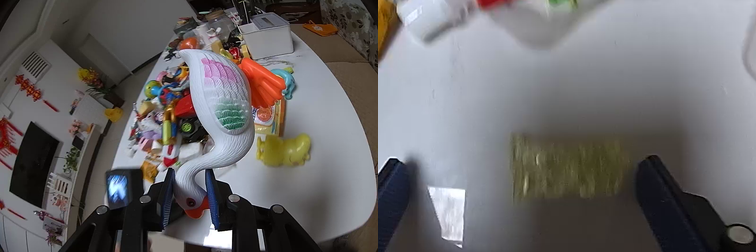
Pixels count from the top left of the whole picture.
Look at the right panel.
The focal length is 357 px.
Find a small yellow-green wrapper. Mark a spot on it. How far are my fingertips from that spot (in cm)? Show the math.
Where the fingertips would meet: at (524, 167), depth ≈ 13.1 cm
Small yellow-green wrapper: at (569, 166), depth ≈ 12.0 cm
Forward = object depth − fingertip depth = 12.0 − 13.1 = -1.1 cm
Right of the fingertips ≈ 1.6 cm
Down from the fingertips ≈ -0.3 cm
Distance = √(forward² + right² + down²) = √((-1.1)² + 1.6² + (-0.3)²) = 2.0 cm
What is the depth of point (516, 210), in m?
0.115
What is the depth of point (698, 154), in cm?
12.1
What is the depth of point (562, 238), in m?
0.112
